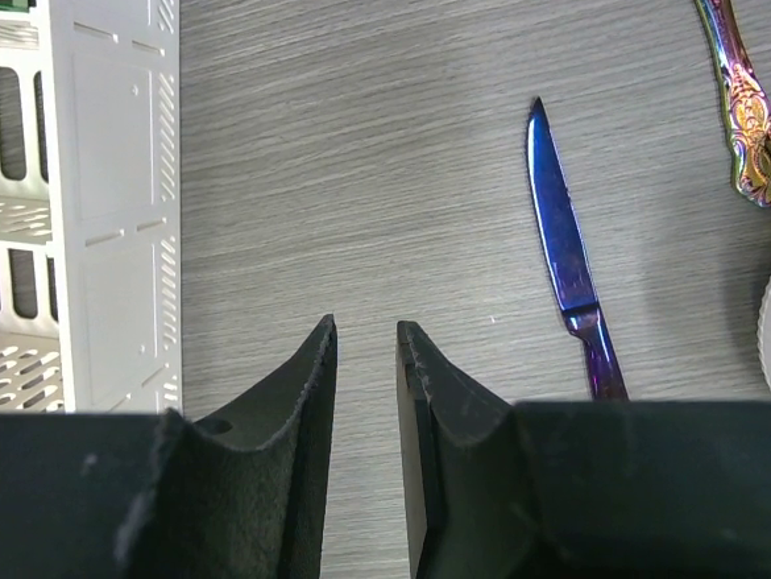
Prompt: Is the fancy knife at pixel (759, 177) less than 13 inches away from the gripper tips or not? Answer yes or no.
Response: yes

